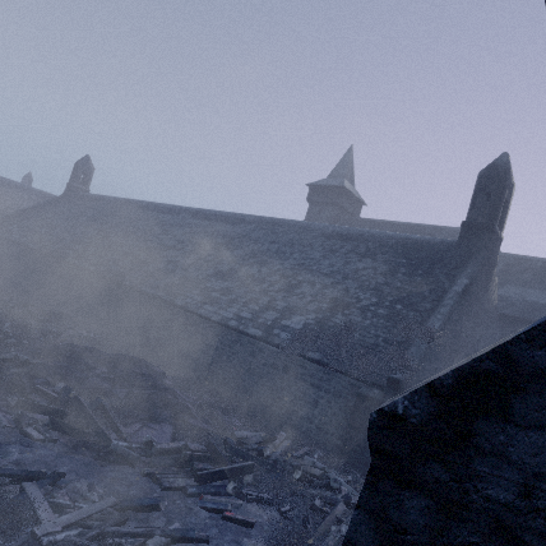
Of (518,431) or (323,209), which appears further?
(323,209)

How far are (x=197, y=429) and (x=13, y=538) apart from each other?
5.85 metres

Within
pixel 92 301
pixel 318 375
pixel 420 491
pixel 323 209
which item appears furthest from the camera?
pixel 323 209

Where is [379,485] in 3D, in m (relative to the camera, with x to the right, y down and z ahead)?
(0.64, 1.27, 2.33)

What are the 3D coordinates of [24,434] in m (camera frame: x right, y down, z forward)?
(-5.42, 3.60, 9.40)

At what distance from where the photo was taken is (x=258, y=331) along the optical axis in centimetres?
1561

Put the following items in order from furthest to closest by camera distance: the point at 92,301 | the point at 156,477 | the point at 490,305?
the point at 92,301, the point at 490,305, the point at 156,477

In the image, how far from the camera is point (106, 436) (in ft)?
32.3

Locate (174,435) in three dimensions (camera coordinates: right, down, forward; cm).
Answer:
(-253, 429, 1079)

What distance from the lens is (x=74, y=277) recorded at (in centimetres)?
2671

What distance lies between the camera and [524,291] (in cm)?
2415

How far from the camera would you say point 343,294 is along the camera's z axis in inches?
643

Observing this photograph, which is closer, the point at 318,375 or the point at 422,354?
the point at 422,354

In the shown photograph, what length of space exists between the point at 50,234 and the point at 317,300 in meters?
26.3

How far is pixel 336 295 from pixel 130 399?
8.40m

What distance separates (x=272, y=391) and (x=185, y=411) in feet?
11.8

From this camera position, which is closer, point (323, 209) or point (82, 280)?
point (82, 280)

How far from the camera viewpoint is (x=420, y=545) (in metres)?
2.19

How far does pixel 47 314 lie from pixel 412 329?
1747 centimetres

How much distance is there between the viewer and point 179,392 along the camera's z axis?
45.5ft

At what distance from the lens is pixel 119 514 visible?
7123 millimetres

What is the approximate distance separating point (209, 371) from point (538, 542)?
51.1ft

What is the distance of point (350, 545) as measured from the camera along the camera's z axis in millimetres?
2344
